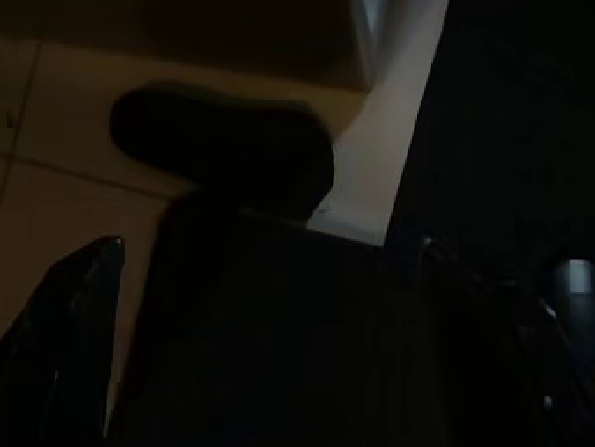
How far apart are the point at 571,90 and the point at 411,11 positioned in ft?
0.505

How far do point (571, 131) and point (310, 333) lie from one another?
0.932ft

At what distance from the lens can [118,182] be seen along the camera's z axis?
68.6 cm

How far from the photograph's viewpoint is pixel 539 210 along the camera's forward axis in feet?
2.058

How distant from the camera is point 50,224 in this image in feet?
2.286

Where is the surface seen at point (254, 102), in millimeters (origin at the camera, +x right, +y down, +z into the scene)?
(-40, -113, 661)

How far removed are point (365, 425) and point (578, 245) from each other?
237mm

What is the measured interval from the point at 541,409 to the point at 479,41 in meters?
0.607

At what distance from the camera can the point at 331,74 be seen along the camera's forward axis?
60.6 cm

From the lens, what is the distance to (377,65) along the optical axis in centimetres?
65.1

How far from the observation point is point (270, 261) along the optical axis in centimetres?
65.8

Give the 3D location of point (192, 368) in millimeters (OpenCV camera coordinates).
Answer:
(-97, 134, 666)

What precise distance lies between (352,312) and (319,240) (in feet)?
0.230

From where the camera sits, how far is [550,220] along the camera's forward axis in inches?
24.64

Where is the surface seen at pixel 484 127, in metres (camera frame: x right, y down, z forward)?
(0.162, -0.085, 0.636)

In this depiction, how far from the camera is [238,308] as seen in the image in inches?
26.03

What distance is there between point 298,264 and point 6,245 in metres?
0.299

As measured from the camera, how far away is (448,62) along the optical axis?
0.643 metres
